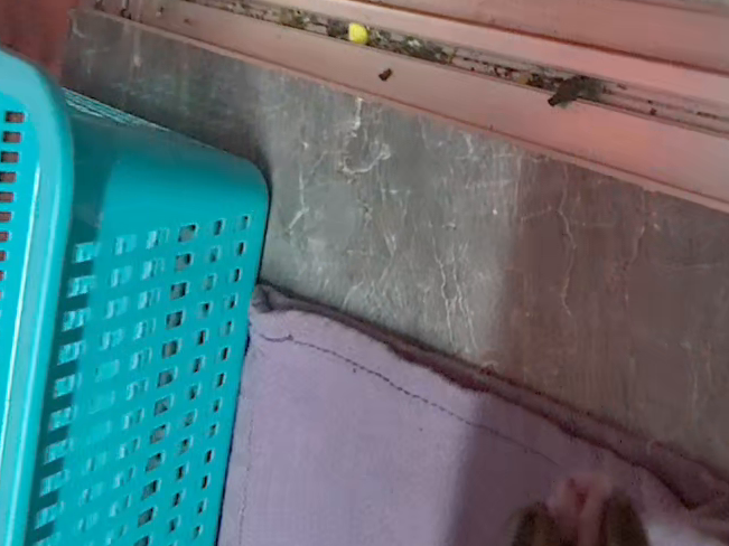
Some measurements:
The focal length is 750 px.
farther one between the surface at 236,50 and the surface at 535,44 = The surface at 236,50.
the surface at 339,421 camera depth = 32.8 centimetres.
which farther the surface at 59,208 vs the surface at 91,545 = The surface at 91,545.
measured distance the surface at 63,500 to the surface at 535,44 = 21.9 centimetres.
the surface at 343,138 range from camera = 31.8 centimetres.
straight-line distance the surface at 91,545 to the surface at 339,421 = 9.1 centimetres.
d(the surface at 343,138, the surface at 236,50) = 9.6 centimetres.
